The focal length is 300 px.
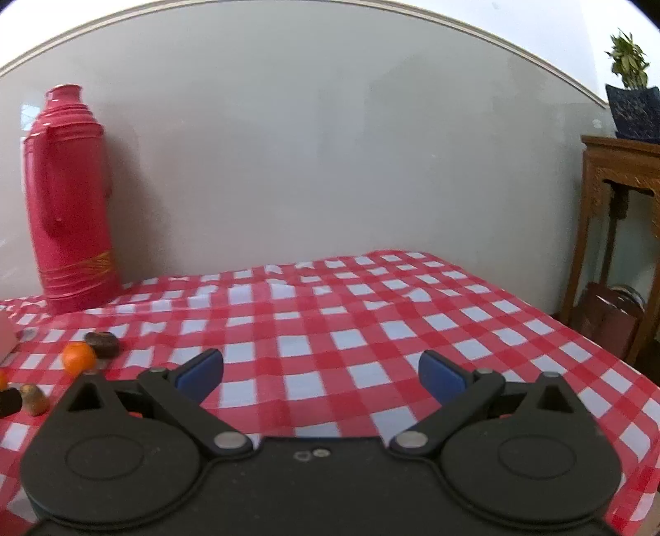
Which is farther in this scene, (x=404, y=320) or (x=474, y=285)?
(x=474, y=285)

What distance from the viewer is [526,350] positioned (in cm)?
25.8

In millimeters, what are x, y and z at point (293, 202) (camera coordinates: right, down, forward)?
(-50, -139, 540)

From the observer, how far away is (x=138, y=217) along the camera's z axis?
0.477 meters

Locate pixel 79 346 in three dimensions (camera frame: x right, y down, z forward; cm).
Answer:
(-23.6, 6.5, 22.5)

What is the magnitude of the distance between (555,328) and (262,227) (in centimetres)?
48.7

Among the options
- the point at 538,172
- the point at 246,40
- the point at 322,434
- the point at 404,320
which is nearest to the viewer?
the point at 322,434

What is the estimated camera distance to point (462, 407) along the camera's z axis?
0.067 metres

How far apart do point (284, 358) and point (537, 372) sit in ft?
0.791

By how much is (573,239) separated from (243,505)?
3.721ft

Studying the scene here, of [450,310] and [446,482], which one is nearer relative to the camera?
[446,482]

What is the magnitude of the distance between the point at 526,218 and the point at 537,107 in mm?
325

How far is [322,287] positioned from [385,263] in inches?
6.22

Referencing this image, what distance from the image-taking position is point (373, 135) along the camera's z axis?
1.749 feet

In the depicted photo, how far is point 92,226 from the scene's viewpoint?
36.2 centimetres

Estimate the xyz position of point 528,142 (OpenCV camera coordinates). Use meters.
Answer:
(0.542, -0.361, 0.614)

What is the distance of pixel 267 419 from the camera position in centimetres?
20.6

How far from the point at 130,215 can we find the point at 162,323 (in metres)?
0.263

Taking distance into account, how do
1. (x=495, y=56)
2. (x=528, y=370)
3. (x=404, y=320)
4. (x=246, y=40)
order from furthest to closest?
1. (x=495, y=56)
2. (x=246, y=40)
3. (x=404, y=320)
4. (x=528, y=370)

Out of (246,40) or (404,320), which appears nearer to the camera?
(404,320)

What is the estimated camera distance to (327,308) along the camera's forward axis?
14.87 inches

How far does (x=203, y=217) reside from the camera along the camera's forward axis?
50.9cm

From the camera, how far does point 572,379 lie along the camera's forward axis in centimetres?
20.1
